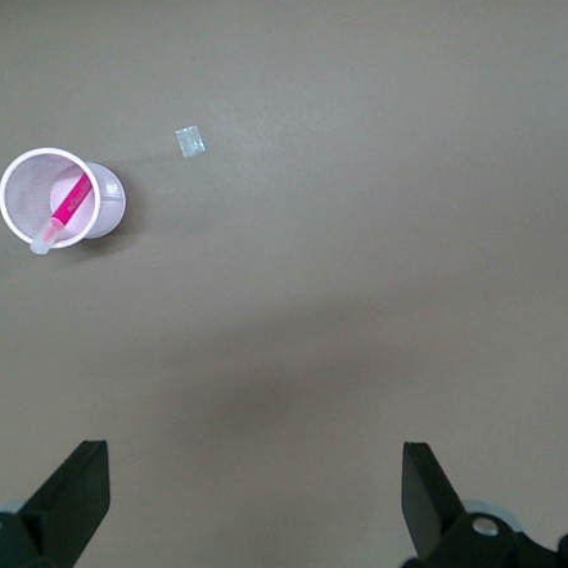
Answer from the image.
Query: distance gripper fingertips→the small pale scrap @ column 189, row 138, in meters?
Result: 0.434 meters
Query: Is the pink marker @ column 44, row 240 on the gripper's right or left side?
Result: left
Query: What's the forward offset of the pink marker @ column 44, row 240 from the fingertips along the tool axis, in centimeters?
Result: 28.3 centimeters
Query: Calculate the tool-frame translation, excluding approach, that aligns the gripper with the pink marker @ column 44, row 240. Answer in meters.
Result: 0.208 meters to the left, then 0.059 meters up
